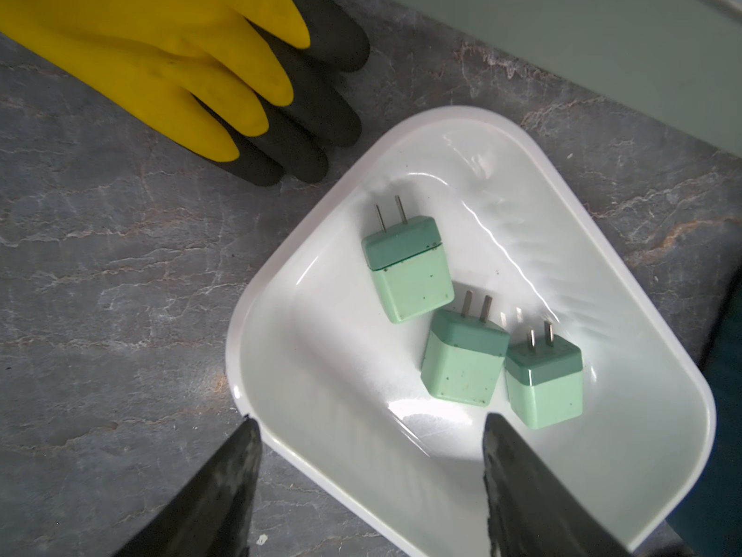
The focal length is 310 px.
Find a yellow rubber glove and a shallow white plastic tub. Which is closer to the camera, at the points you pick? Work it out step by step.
Yellow rubber glove: at (156, 52), depth ~ 14.4 cm
Shallow white plastic tub: at (321, 363), depth ~ 19.4 cm
Comparison: 14.4 < 19.4
Closer to the camera: yellow rubber glove
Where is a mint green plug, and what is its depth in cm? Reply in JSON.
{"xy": [545, 365], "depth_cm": 19.0}
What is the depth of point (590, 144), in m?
0.201
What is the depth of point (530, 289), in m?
0.206
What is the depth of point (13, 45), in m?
0.152
